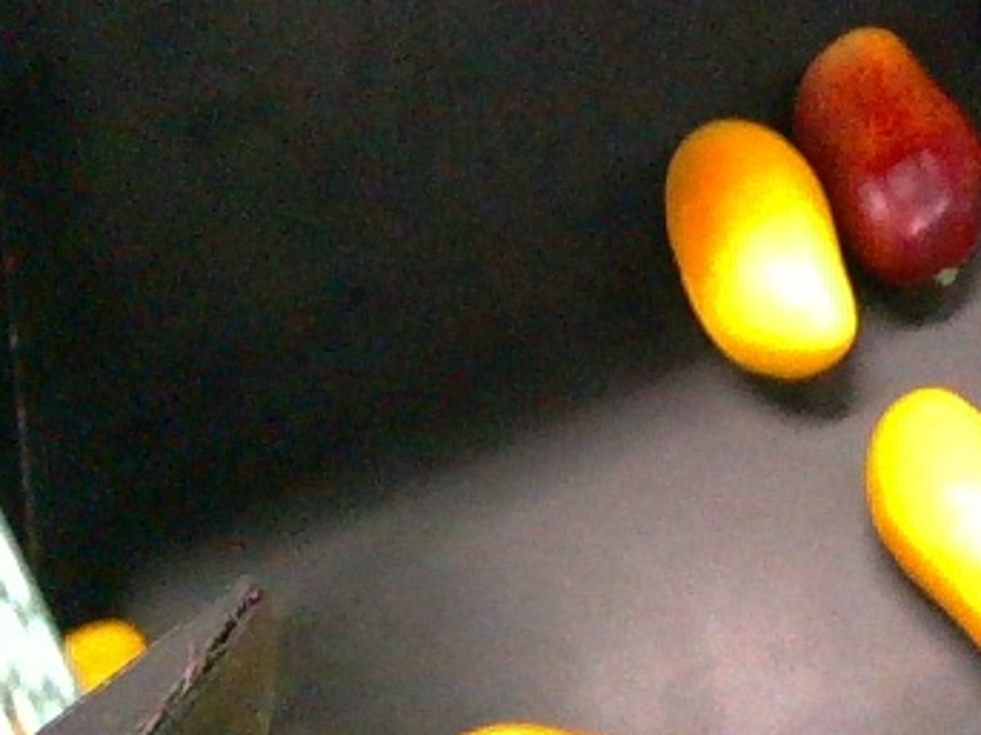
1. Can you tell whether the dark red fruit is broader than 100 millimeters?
No.
